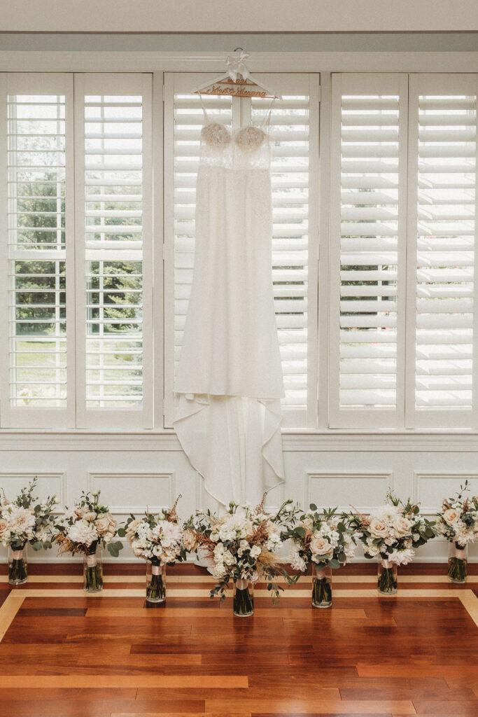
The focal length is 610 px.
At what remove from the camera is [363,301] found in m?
3.36

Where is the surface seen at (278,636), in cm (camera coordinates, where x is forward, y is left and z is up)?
(272, -18, -124)

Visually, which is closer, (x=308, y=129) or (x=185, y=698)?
(x=185, y=698)

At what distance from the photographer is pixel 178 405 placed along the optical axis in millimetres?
3385

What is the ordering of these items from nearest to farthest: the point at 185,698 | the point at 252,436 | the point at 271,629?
the point at 185,698 → the point at 271,629 → the point at 252,436

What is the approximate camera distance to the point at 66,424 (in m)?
3.42

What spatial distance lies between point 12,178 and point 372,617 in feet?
9.58

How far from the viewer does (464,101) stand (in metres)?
3.30

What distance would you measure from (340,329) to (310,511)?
1015 mm

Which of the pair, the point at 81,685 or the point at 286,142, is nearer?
the point at 81,685

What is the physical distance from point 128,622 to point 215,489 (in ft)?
2.62

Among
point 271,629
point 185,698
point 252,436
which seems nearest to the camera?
point 185,698

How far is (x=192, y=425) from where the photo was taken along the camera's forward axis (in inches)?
132

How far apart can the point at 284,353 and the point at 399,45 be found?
5.84ft

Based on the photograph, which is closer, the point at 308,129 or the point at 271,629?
the point at 271,629

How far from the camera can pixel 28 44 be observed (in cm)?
331

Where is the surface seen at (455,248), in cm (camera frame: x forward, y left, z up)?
(334, -119, 60)

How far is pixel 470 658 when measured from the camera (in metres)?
2.56

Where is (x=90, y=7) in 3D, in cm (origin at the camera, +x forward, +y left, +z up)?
(278, 68, 160)

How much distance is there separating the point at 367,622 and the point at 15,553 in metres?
1.79

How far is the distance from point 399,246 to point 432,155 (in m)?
0.52

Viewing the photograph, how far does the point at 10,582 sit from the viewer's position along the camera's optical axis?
320 centimetres

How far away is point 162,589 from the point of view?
3.00 meters
